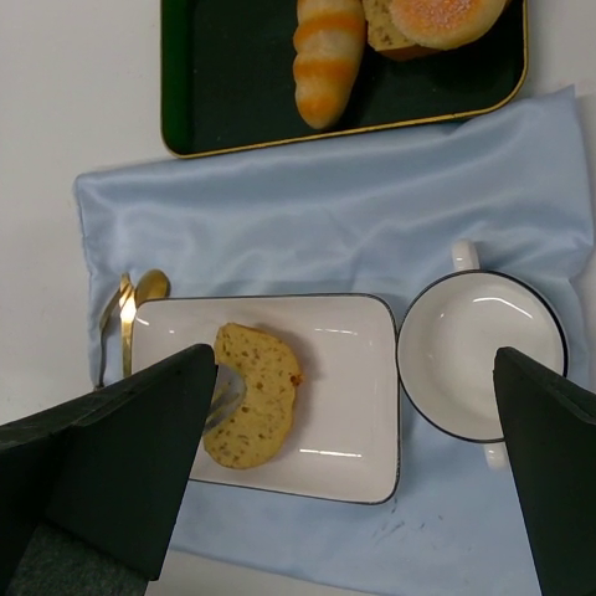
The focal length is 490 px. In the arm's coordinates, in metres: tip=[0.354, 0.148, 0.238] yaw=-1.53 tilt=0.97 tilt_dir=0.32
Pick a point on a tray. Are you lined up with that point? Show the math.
Tray: at (226, 50)
Going straight down, the gripper lands at: (477, 333)
Offset right in the image: about -0.220 m
Offset up in the image: about 0.250 m
Image right, in the arm's axes = (cos(yaw), sin(yaw)) = (cos(-1.53), sin(-1.53)) = (0.041, -0.999)
Image up, in the arm's axes = (-sin(yaw), cos(yaw)) = (0.999, 0.041)
Move = offset right * image right + offset up * image up = -0.220 * (0.041, -0.999) + 0.250 * (0.999, 0.041) = (0.241, 0.230) m
Goal = tip + move = (0.354, 0.148) + (0.241, 0.230) = (0.595, 0.378) m
Length of the move = sqrt(0.241^2 + 0.230^2) = 0.333 m
Lined up (within 0.02 m)? 0.333 >= 0.02, so no
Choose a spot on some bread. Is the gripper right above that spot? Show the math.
Bread: at (251, 437)
Going straight down, the gripper lands at: (477, 333)
Offset right in the image: about -0.173 m
Offset up in the image: about -0.083 m
Image right, in the arm's axes = (cos(yaw), sin(yaw)) = (cos(-1.53), sin(-1.53)) = (0.041, -0.999)
Image up, in the arm's axes = (-sin(yaw), cos(yaw)) = (0.999, 0.041)
Move = offset right * image right + offset up * image up = -0.173 * (0.041, -0.999) + (-0.083) * (0.999, 0.041) = (-0.090, 0.169) m
Goal = tip + move = (0.354, 0.148) + (-0.090, 0.169) = (0.264, 0.317) m
Length of the move = sqrt((-0.090)^2 + 0.169^2) = 0.191 m
Lined up (within 0.02 m)? 0.191 >= 0.02, so no
